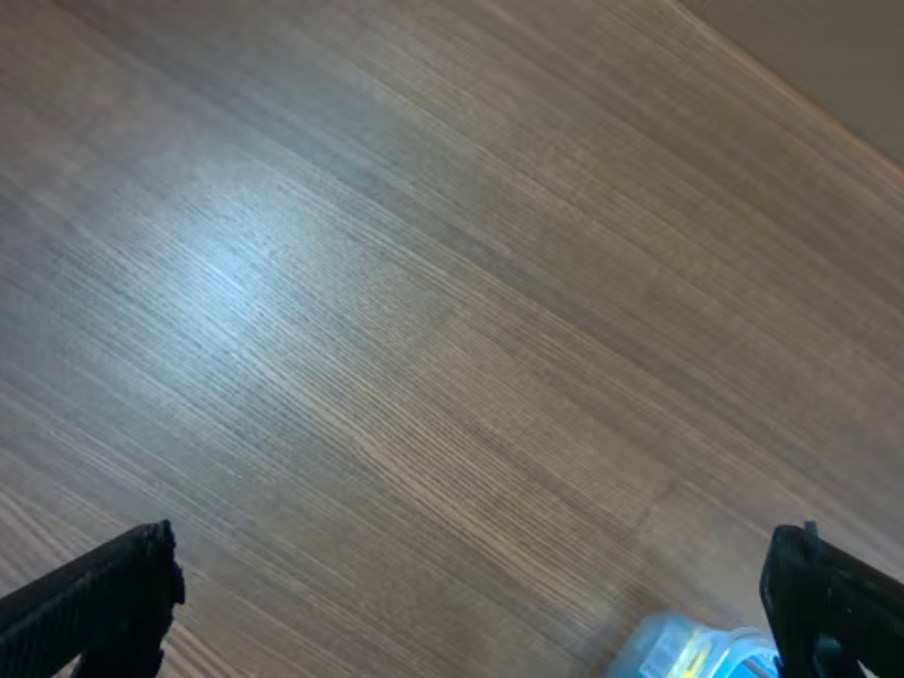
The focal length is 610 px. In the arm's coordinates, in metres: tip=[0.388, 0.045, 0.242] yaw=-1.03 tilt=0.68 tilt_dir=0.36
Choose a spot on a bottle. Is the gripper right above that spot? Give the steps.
Bottle: pixel (675, 648)
Where the gripper would land: (406, 496)
Gap right in the picture: about 0.155 m
Gap up in the picture: about -0.084 m
Picture right, in the arm's axes = (cos(yaw), sin(yaw)) = (cos(-1.03), sin(-1.03)) = (0.515, -0.857)
Picture up, in the arm's axes = (-sin(yaw), cos(yaw)) = (0.857, 0.515)
Move = gap right * picture right + gap up * picture up = 0.155 * (0.515, -0.857) + (-0.084) * (0.857, 0.515) = (0.008, -0.176) m
Goal = tip + move = (0.388, 0.045) + (0.008, -0.176) = (0.396, -0.131) m
Distance to move = sqrt(0.008^2 + (-0.176)^2) = 0.176 m
Lined up (within 0.02 m)? 0.176 >= 0.02, so no
